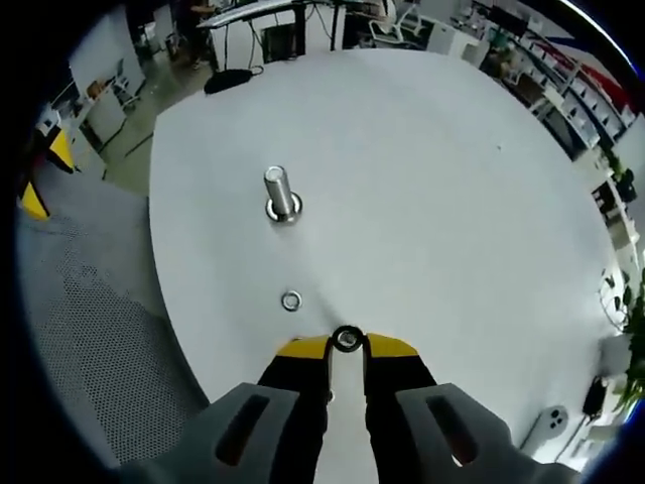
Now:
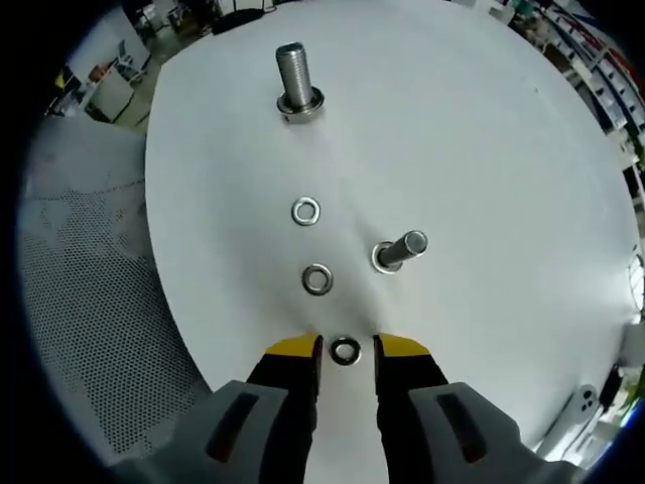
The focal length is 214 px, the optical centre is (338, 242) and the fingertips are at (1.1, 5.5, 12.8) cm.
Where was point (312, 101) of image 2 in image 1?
[294, 209]
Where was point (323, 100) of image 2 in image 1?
[302, 205]
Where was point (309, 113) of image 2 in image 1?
[292, 219]
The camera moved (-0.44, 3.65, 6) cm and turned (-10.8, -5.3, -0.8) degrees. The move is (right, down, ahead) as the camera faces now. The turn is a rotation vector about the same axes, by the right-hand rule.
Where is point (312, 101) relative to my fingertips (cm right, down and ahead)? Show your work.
Match in image 1: (294, 209)
Lens distortion: too large to triangulate
Depth ≈ 13.6 cm
Right of the camera ≈ -2.0 cm
Down from the camera ≈ -10.7 cm
From the fingertips = (right, down, depth) - fingertips = (-2.0, -10.7, 13.6) - (1.1, 5.5, 12.8) = (-3.1, -16.2, 0.8) cm
Would the fingertips close on that exact spot? no
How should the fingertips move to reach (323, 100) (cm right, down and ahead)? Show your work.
Match in image 1: (302, 205)
Lens distortion: too large to triangulate
Depth ≈ 13.8 cm
Right of the camera ≈ -1.2 cm
Down from the camera ≈ -10.9 cm
From the fingertips = (right, down, depth) - fingertips = (-1.2, -10.9, 13.8) - (1.1, 5.5, 12.8) = (-2.3, -16.4, 1.0) cm
Would the fingertips close on that exact spot? no
